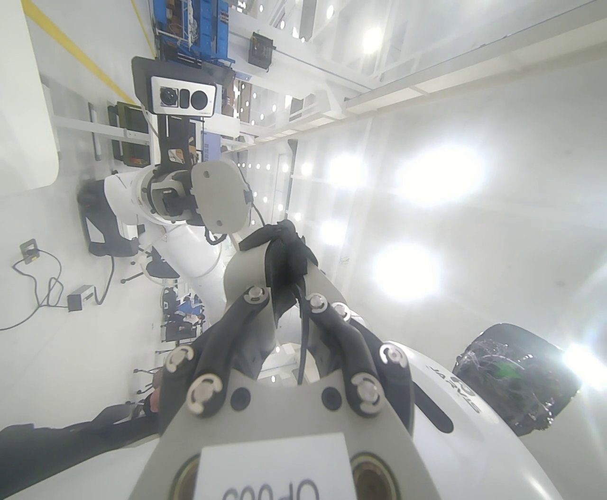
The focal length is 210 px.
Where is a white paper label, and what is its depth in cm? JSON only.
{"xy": [308, 468], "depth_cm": 4.9}
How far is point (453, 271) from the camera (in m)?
4.176
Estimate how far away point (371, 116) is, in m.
5.215
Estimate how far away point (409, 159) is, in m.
4.596
